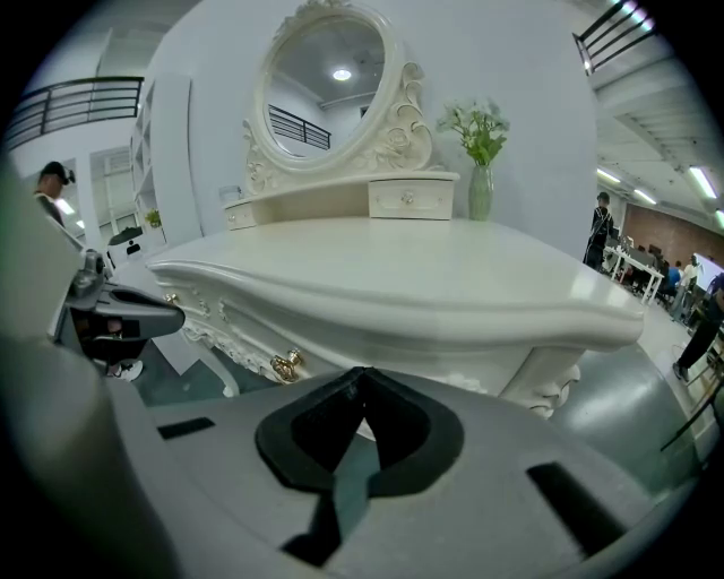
The distance between the lens and the knob seen at (284, 363) is 5.8 in.
Measured from the camera, pixel (506, 180) is 12.6 in away.
Pixel (315, 174) appears at a camera distance of 17.6 in.
